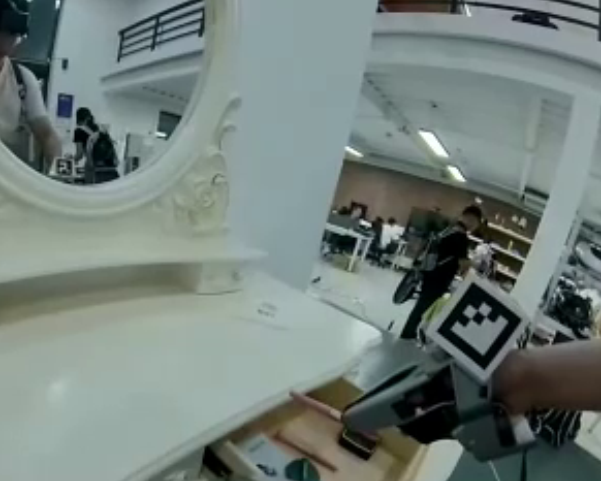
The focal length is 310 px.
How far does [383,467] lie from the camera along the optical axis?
459 mm

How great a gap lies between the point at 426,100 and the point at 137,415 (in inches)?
181.22

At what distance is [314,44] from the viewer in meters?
0.895

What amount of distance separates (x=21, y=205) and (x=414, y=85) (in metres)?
4.179

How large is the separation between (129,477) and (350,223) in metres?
5.747

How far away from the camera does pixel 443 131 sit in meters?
4.703

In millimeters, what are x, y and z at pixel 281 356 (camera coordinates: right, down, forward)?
(-25, 179, 468)

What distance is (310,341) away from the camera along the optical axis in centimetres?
54.8

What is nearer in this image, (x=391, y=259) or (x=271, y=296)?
(x=271, y=296)

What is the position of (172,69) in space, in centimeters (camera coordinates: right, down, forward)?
(-163.8, -249.3, 408.3)

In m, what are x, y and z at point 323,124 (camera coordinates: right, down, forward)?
(0.079, -0.372, 1.041)

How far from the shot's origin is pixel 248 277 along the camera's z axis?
710 mm

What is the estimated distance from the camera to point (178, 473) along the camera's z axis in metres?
0.273

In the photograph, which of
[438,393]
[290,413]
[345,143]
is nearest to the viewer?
[438,393]

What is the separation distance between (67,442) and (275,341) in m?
0.361

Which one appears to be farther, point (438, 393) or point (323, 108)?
point (323, 108)

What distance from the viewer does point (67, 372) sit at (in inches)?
10.83

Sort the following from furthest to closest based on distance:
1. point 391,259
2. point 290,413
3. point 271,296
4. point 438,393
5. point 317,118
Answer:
point 391,259 > point 317,118 > point 271,296 > point 290,413 > point 438,393

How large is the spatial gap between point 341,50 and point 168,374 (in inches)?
42.84

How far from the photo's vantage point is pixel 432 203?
5616 millimetres

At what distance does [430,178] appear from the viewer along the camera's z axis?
221.74 inches

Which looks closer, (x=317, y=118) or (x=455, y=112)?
(x=317, y=118)

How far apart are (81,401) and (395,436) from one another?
526 mm
